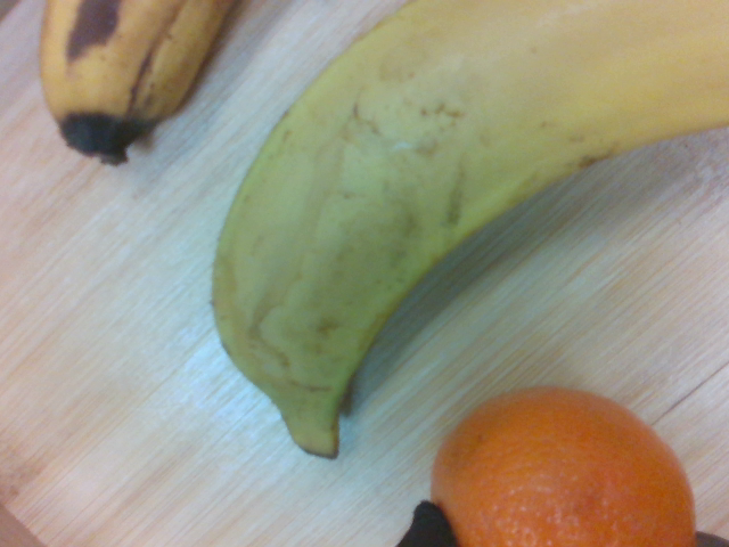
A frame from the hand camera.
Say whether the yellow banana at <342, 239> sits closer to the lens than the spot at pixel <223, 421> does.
yes
